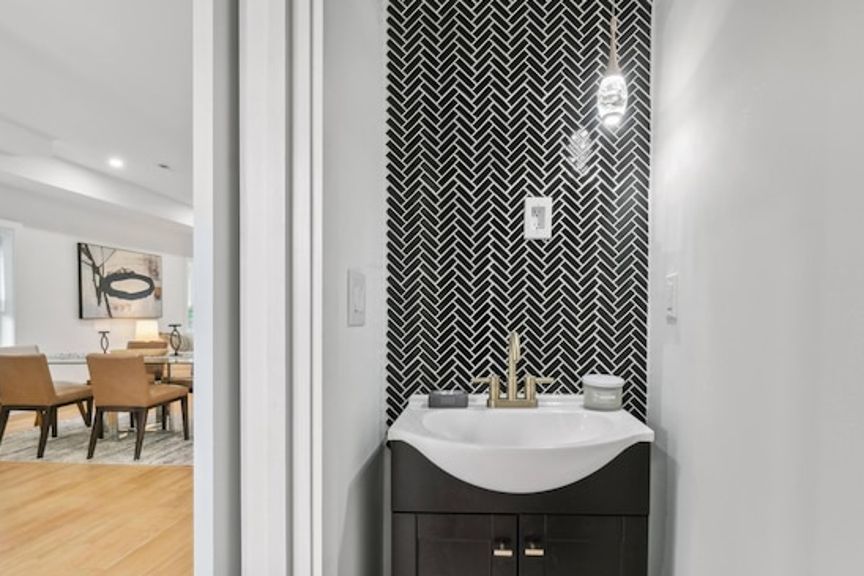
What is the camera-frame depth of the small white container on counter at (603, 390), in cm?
151.3
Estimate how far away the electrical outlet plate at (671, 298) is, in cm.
142.8
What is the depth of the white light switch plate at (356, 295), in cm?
126.9
